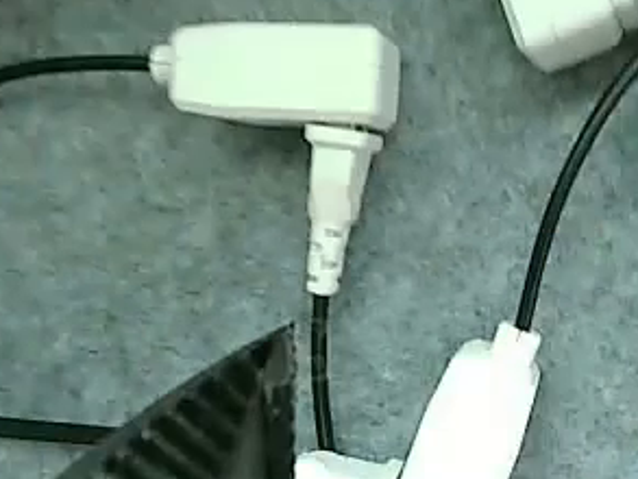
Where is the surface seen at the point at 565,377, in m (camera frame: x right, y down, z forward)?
(0.057, 0.032, 0.226)

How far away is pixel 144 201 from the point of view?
25.2 centimetres

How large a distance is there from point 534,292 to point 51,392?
128mm

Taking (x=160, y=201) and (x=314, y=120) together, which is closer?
(x=314, y=120)

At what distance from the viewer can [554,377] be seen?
0.742ft

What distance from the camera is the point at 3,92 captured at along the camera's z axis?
263mm

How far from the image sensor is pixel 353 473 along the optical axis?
0.220 m

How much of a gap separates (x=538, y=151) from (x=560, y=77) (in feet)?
0.059

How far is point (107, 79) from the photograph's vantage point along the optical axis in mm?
255

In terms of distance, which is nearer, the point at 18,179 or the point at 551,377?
the point at 551,377

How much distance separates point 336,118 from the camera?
0.214 m

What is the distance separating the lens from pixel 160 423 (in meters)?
0.111

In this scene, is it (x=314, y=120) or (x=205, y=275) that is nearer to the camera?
(x=314, y=120)

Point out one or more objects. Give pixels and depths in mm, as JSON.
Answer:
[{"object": "white plug", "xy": [449, 460], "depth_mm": 205}]

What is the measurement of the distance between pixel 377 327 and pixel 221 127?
6.4 centimetres

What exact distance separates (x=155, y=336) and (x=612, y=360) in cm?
11.2

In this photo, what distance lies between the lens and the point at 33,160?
0.260m

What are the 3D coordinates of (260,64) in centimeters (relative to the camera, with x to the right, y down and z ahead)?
(-1.3, -3.8, 21.5)
